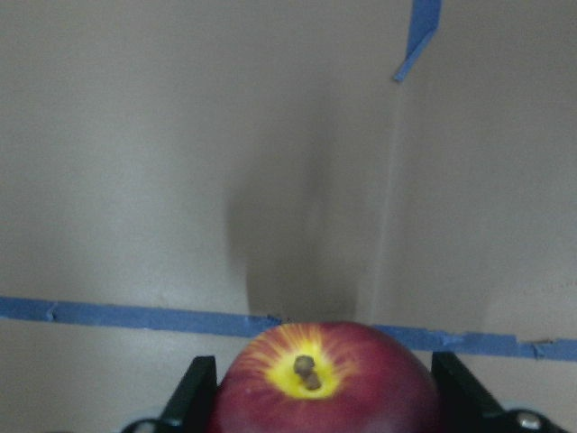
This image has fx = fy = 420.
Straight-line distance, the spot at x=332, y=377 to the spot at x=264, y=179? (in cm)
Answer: Close to 7.4 centimeters.
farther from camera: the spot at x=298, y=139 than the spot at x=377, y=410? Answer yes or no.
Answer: Yes
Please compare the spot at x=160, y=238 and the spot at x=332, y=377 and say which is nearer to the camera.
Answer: Looks like the spot at x=332, y=377.
